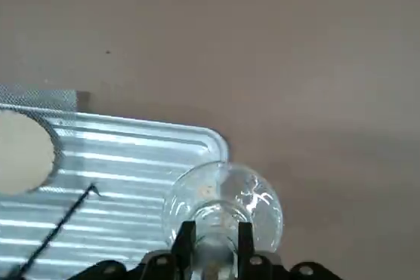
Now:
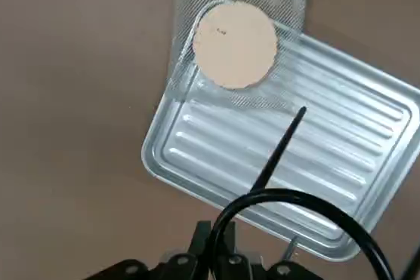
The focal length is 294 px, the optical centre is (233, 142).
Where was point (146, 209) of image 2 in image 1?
out of view
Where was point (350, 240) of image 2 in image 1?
hidden
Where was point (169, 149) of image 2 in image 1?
out of view
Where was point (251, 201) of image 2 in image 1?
moved
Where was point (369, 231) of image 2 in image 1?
hidden
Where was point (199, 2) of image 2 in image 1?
out of view
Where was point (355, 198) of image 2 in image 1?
hidden
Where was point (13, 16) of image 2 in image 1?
out of view
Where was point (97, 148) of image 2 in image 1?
out of view
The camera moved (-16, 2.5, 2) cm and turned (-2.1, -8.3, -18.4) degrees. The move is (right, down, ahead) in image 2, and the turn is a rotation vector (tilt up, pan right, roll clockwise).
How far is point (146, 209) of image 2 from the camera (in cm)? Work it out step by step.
In image 1: out of view, so can't triangulate
Depth by eye ≈ 34.3 cm
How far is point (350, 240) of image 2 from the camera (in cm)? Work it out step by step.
In image 1: hidden, so can't triangulate
Depth by eye ≈ 31.8 cm
